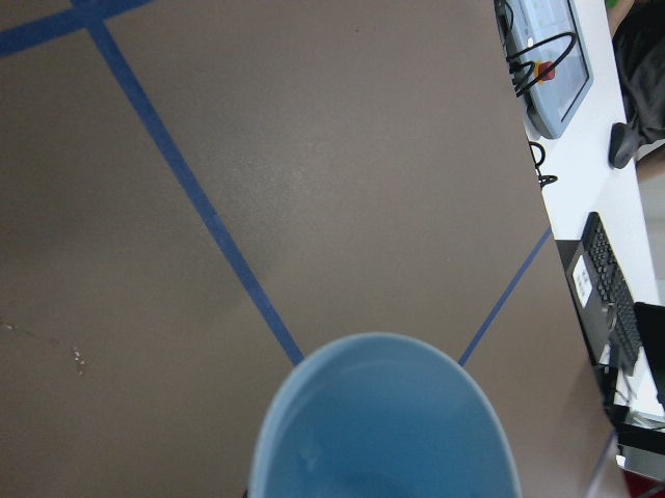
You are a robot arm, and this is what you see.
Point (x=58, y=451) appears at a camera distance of 23.4cm.
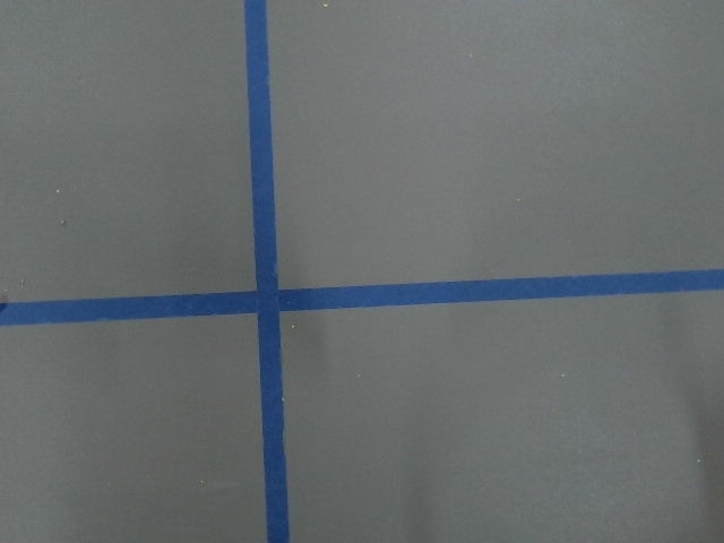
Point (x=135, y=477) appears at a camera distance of 23.9cm.
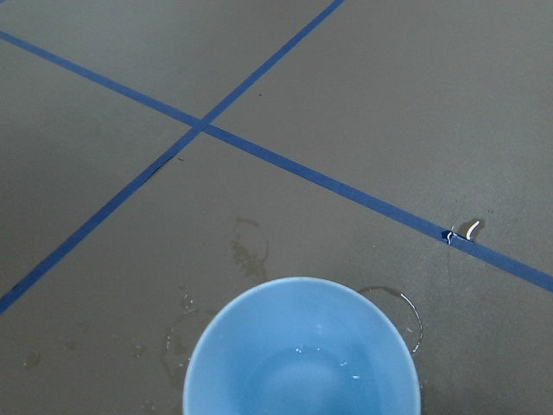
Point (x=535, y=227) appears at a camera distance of 25.0cm.
